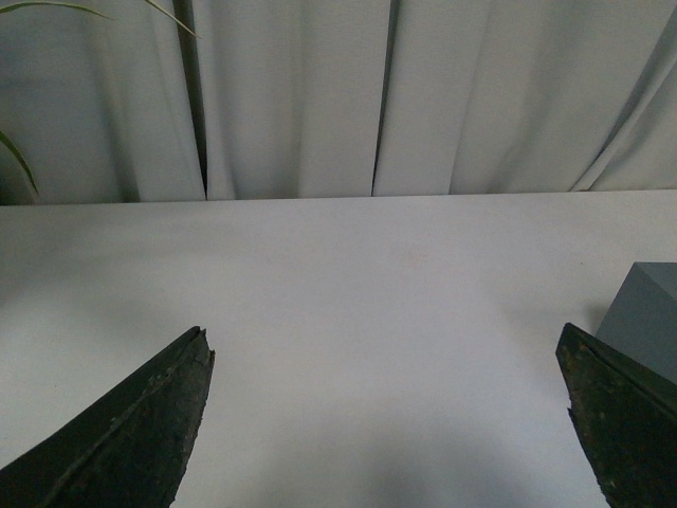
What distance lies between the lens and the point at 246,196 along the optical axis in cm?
56.3

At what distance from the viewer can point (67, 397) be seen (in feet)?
0.97

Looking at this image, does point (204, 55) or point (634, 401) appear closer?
point (634, 401)

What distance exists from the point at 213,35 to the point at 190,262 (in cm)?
23.0

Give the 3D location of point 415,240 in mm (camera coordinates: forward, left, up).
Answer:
(488, -89, 22)

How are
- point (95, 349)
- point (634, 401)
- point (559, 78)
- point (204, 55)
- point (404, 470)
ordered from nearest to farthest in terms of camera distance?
1. point (634, 401)
2. point (404, 470)
3. point (95, 349)
4. point (204, 55)
5. point (559, 78)

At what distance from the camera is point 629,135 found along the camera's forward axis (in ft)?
1.78

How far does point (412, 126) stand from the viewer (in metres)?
0.50

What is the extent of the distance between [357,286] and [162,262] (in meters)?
0.20

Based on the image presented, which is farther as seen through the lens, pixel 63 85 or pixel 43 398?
pixel 63 85

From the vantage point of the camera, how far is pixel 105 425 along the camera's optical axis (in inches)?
2.58

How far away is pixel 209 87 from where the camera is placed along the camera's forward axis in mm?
447

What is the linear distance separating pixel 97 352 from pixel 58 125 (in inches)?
11.33

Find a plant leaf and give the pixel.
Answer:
(21, 160)

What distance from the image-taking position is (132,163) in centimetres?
50.4

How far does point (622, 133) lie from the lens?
53.4 centimetres

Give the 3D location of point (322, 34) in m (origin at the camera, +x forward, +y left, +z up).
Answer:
(0.432, 0.016, 0.232)

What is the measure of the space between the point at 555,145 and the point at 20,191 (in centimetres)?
67.8
